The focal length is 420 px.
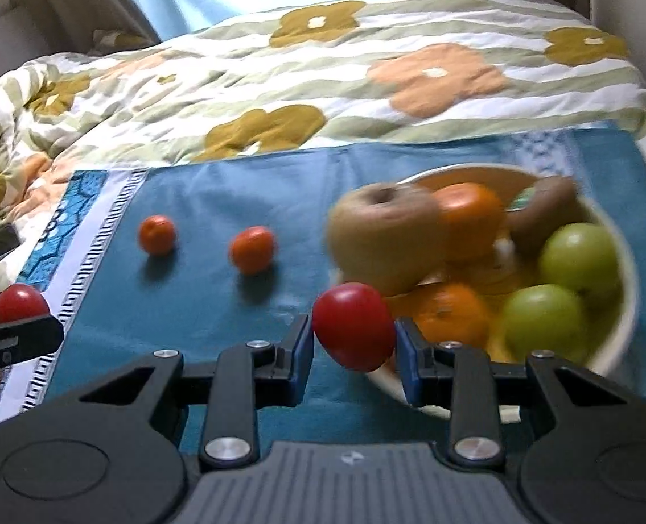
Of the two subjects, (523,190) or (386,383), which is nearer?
(386,383)

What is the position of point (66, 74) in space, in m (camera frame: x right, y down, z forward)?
(-0.935, -0.645, 1.207)

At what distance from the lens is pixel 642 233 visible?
0.266 meters

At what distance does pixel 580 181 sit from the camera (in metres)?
0.316

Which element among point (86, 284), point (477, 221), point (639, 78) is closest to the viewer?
point (477, 221)

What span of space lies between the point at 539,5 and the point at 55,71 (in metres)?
1.627

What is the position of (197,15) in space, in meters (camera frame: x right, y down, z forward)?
(-0.527, -0.986, 1.462)

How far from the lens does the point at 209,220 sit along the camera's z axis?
15.35 inches

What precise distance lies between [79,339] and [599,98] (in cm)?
87.0

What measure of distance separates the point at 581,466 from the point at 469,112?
2.523ft

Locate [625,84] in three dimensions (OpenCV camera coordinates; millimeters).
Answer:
(581, -332, 610)

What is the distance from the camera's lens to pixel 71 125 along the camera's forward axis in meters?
1.008

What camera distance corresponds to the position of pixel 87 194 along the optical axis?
46.7 cm

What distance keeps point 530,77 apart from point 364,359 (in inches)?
32.96

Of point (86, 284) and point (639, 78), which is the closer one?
point (86, 284)

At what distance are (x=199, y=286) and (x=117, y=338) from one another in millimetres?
86

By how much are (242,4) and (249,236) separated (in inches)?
58.74

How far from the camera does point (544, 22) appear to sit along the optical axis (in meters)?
0.877

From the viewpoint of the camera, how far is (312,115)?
783 mm

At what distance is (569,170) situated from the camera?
12.86 inches

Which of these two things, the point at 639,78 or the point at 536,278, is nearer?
the point at 536,278

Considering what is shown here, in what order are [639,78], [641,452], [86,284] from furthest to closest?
[639,78], [86,284], [641,452]

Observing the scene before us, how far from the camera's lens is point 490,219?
10.41 inches
